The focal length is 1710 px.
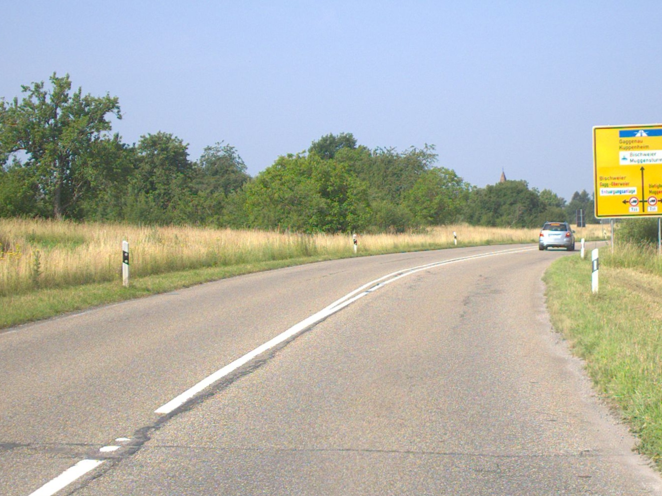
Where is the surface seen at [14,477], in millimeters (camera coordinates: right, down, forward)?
(-1924, 1387, 10427)

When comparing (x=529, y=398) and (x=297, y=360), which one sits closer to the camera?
(x=529, y=398)

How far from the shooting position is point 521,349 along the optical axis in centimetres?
2200

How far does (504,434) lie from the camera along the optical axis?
13.2 metres

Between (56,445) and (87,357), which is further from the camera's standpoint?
(87,357)

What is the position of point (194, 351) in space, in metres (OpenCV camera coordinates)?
(-1.65, 1.24, 20.69)

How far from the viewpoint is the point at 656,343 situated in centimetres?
2133

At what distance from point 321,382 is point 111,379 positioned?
2082mm

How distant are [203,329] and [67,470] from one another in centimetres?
1384

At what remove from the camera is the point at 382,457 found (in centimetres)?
1174

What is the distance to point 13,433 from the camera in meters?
12.6

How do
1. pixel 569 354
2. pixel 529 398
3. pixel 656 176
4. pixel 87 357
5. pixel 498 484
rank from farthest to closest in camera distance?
pixel 656 176
pixel 569 354
pixel 87 357
pixel 529 398
pixel 498 484

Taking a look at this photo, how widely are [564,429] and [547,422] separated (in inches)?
20.0

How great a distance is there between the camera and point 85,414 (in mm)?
13922

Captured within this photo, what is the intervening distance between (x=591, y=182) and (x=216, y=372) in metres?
47.3

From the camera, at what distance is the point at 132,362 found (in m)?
18.9

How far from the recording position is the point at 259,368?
18.6 m

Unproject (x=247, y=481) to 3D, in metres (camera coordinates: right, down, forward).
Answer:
(-0.51, 1.41, 10.38)

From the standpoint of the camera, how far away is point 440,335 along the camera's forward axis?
2417 cm

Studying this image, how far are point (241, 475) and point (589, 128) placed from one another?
54197 millimetres

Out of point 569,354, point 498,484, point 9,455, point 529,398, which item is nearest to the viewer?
point 498,484

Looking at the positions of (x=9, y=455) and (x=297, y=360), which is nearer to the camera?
(x=9, y=455)

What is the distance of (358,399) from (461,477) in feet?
15.6
